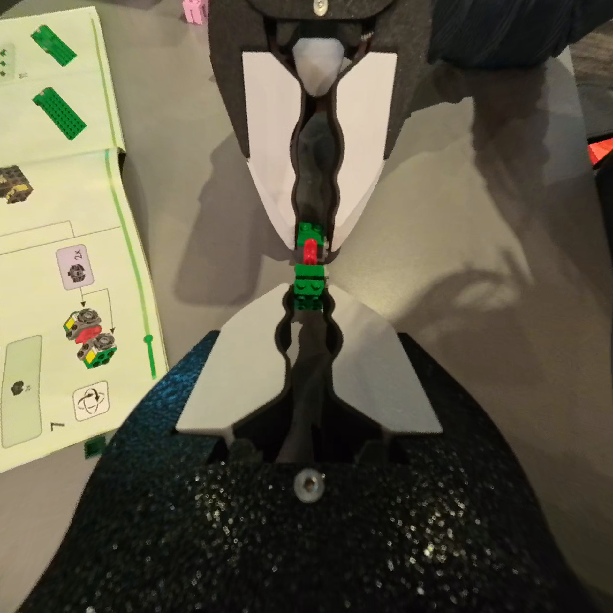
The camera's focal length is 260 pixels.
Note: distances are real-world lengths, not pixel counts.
Let me check the distance from the spot at pixel (177, 373) to the spot at pixel (296, 290). Reply in plain English.
Answer:
That's roughly 2.9 inches.
Which is at less depth: the spot at pixel (589, 243) or the spot at pixel (568, 331)? Reply in plain English.
Answer:
That would be the spot at pixel (568, 331).
how far apart the spot at pixel (568, 331) and the spot at pixel (589, 243)
Reply in plain English.
Answer:
Approximately 3.1 inches.
How long would a straight line from the spot at pixel (276, 79) to the spot at pixel (429, 154) be? Reply in plain English.
Answer:
About 6.0 inches.
How far is the spot at pixel (276, 79) from me, looking through this camera? Reply in plain English.
Answer:
The depth is 4.6 inches.
